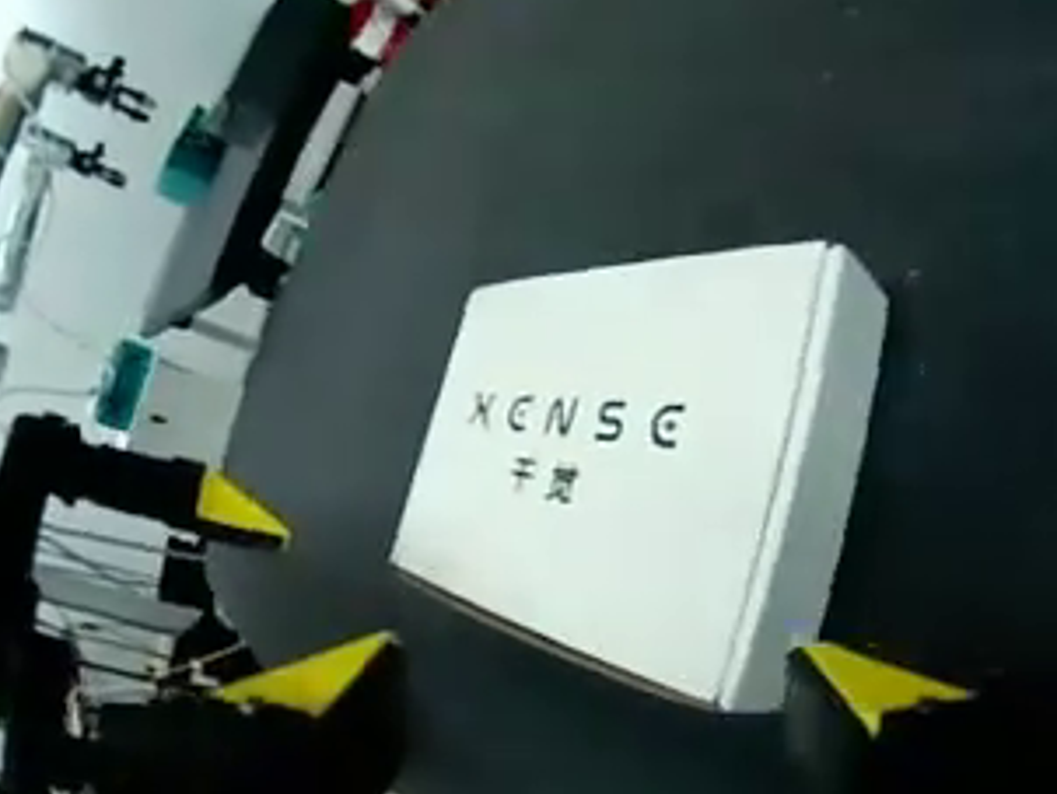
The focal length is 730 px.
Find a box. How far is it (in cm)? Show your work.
Location: (645, 456)
Edge pixels: (586, 661), (696, 257)
Span in the image = sqrt((696 - 586)^2 + (661 - 257)^2) = 419 px
True span ≈ 14.5 cm
Distance = focal length * true span / span in the image = 730 * 14.5 / 419 = 25.3 cm
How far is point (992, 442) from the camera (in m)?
0.196
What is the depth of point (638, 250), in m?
0.352
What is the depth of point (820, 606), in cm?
21.4
